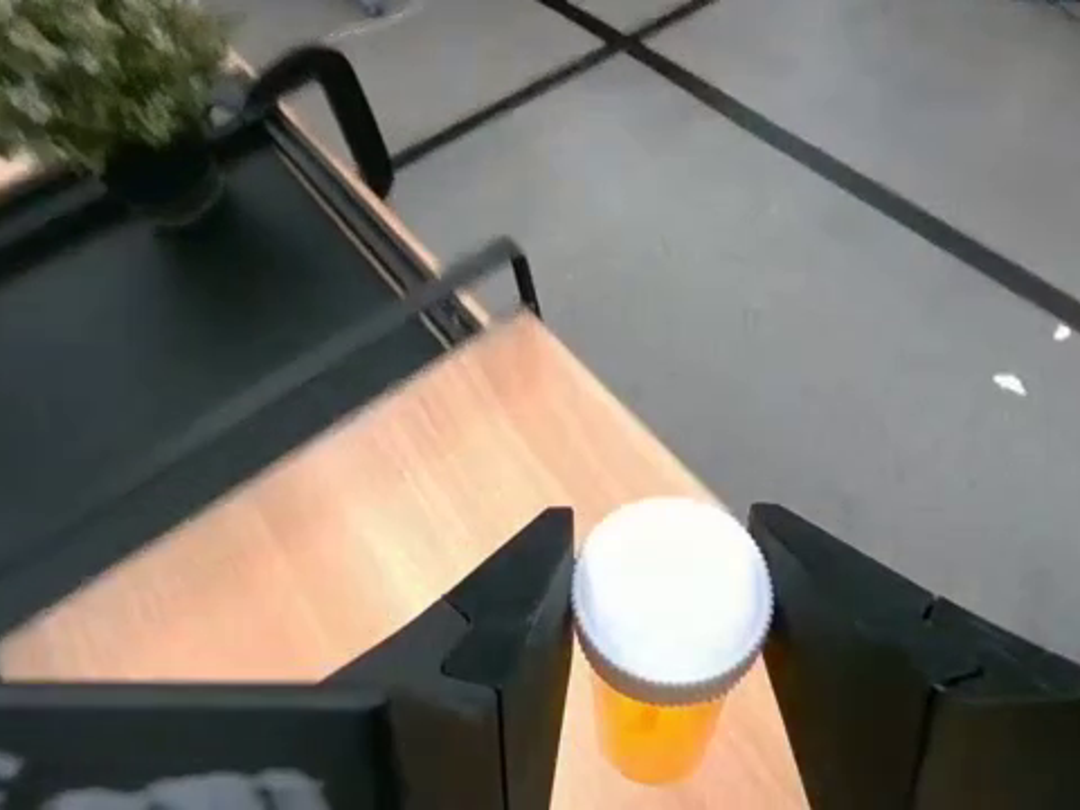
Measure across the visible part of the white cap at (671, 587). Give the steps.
True size ~ 2.8 cm
Endpoints: (671, 498), (671, 703)
Size in pixels = 703 - 498 = 205 px
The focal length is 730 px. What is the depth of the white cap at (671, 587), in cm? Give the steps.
Depth = focal length * true size / size in pixels = 730 * 2.8 / 205 = 10.0 cm
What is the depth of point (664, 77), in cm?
202.4
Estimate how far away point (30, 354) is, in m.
0.490
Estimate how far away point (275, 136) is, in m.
0.574
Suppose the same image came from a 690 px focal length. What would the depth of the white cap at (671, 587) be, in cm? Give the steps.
Depth = focal length * true size / size in pixels = 690 * 2.8 / 205 = 9.4 cm
